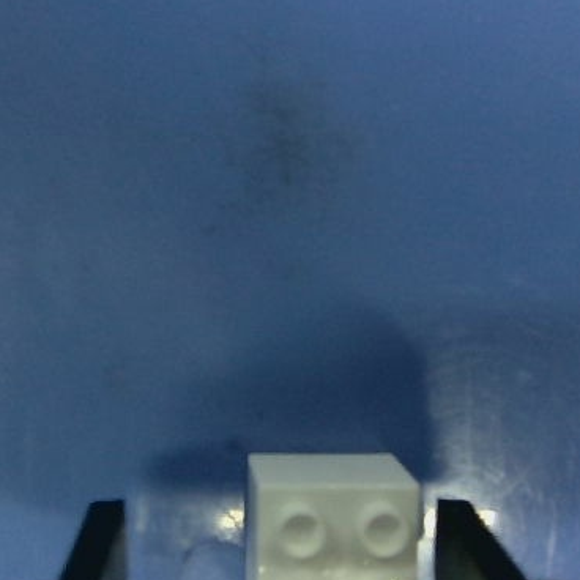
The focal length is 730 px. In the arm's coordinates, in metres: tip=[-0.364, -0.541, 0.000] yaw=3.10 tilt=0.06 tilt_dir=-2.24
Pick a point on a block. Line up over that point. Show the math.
Block: pixel (331, 517)
Going straight down, the gripper lands at: (286, 526)
Offset right in the image ≈ 0.007 m
Offset up in the image ≈ 0.009 m
Image right, in the arm's axes = (cos(yaw), sin(yaw)) = (cos(3.10), sin(3.10)) = (-0.999, 0.042)
Image up, in the arm's axes = (-sin(yaw), cos(yaw)) = (-0.042, -0.999)
Move = offset right × image right + offset up × image up = 0.007 × (-0.999, 0.042) + 0.009 × (-0.042, -0.999) = (-0.007, -0.009) m
Goal = tip + move = (-0.364, -0.541) + (-0.007, -0.009) = (-0.371, -0.550) m
Distance to move = √((-0.007)² + (-0.009)²) = 0.011 m
Lined up before moving (within 0.02 m)? 0.011 < 0.02, so yes
